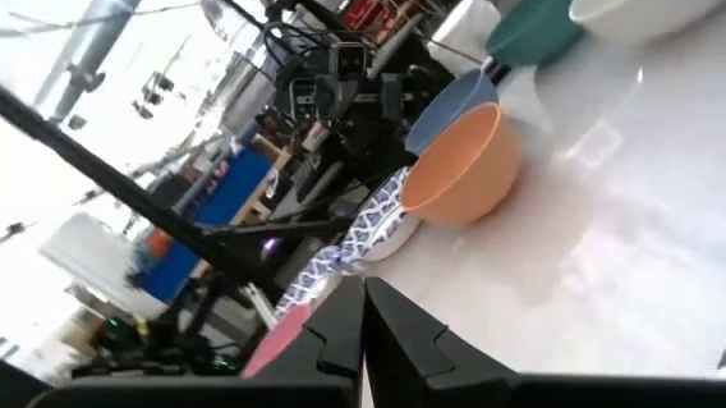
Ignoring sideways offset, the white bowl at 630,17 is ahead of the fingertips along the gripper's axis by 32.4 centimetres.
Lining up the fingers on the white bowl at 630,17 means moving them 26.8 centimetres to the right and 10.2 centimetres up.
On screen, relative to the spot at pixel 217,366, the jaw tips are higher.
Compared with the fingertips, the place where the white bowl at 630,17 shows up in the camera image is higher.
